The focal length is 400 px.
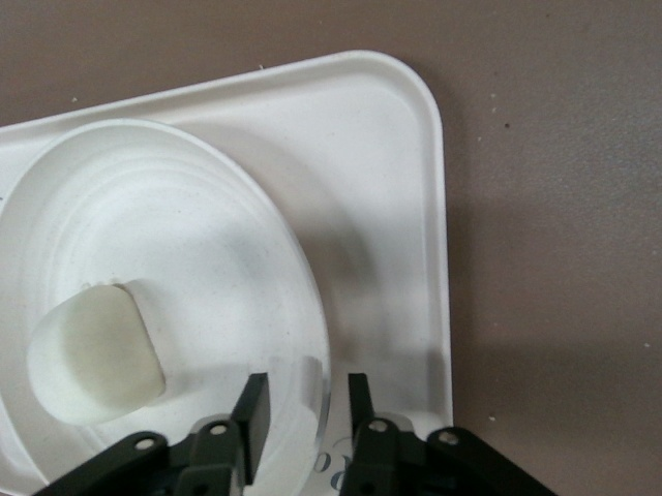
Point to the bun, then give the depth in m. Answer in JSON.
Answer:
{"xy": [94, 354], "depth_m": 0.176}

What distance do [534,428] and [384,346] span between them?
64 millimetres

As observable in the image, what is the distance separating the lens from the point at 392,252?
159mm

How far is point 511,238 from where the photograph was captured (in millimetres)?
147

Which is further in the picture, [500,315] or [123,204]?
[123,204]

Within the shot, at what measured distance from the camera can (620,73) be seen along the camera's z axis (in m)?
0.131

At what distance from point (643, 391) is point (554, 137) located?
3.67 inches

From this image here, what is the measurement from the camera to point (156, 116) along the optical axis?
0.195 m

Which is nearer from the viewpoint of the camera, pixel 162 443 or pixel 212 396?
pixel 162 443

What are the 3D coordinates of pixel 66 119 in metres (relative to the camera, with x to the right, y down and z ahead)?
(-0.143, -0.070, 0.212)

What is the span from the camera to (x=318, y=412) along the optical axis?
170 millimetres

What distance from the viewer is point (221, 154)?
0.167m

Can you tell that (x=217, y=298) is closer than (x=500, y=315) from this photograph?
No

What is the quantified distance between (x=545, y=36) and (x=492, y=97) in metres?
0.025

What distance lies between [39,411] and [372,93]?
0.776 ft

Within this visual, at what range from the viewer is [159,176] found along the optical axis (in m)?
0.189

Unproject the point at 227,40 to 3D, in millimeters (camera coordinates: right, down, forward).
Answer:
(-48, -95, 180)

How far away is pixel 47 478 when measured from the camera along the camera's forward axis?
0.207m
